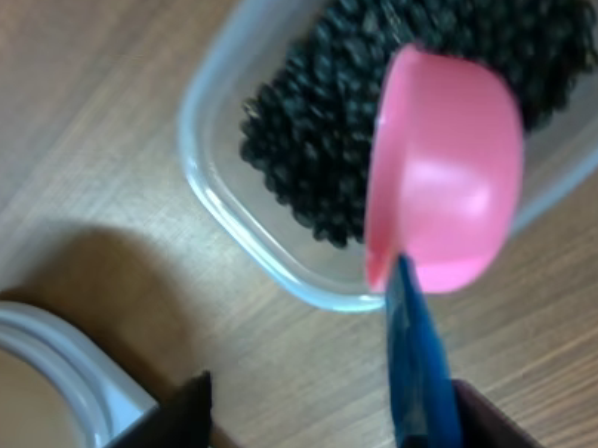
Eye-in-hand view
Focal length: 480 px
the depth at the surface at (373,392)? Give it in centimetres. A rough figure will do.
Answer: The depth is 29 cm.
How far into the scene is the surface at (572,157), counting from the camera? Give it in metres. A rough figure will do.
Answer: Around 0.15 m.
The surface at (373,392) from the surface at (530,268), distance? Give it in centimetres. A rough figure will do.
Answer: Estimated: 12 cm.
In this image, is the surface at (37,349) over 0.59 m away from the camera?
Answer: Nope.
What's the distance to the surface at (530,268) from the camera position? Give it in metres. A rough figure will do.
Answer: The surface at (530,268) sits about 0.24 m away.
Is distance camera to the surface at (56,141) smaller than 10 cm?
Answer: Nope.
